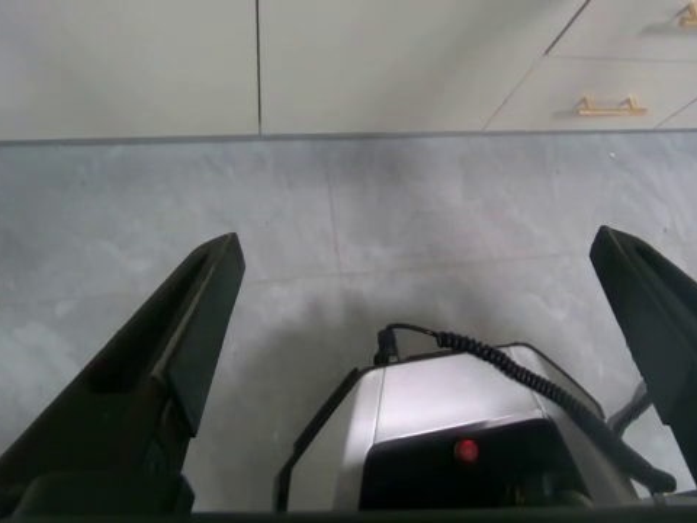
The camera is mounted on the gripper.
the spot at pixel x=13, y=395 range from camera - 72.4 cm
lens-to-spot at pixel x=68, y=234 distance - 80.6 cm
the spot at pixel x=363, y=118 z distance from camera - 78.3 cm
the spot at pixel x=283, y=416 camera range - 78.0 cm
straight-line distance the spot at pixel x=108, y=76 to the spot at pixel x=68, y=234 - 30.9 cm
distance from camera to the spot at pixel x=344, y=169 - 92.2 cm
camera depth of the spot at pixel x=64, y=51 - 56.8 cm
